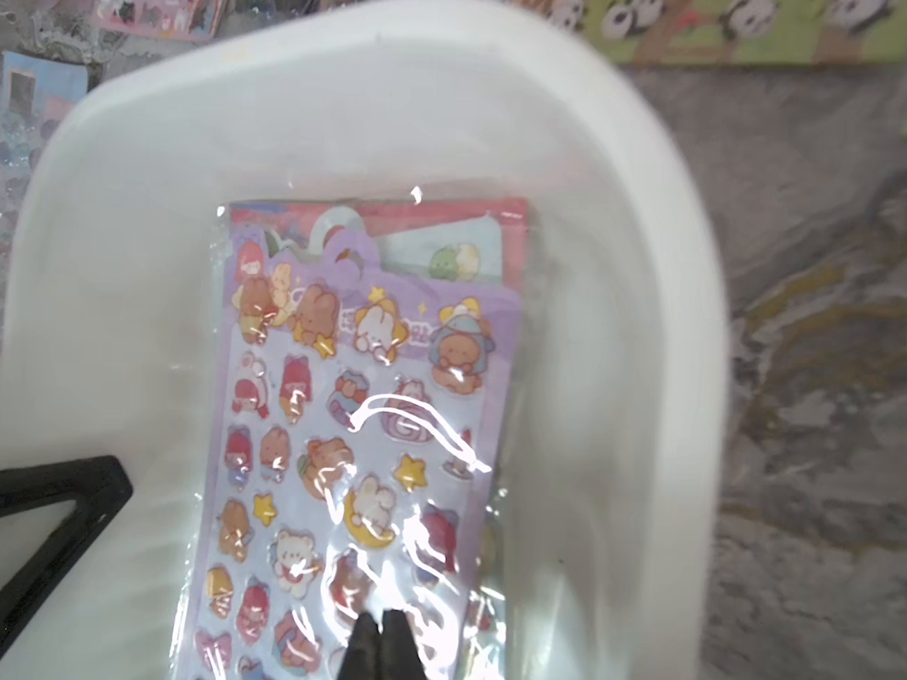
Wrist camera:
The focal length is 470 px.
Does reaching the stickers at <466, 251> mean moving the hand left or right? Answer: Right
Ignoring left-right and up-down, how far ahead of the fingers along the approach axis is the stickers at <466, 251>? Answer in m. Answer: Approximately 0.052 meters
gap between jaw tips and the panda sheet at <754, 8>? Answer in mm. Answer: Approximately 146 millimeters
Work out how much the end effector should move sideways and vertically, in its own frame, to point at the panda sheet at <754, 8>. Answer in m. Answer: Right by 0.078 meters / up by 0.109 meters
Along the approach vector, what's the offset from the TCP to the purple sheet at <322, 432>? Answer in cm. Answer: Approximately 5.1 centimeters
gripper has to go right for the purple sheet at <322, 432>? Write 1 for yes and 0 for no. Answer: 0
